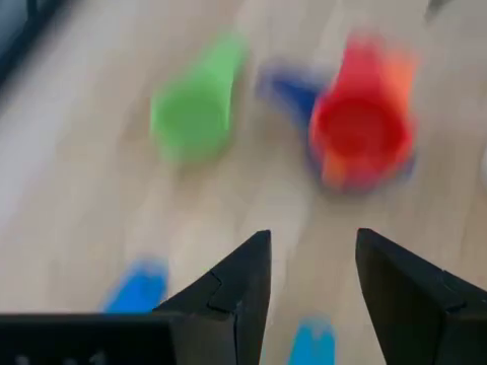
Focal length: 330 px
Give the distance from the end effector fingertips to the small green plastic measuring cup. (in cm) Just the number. 23.1
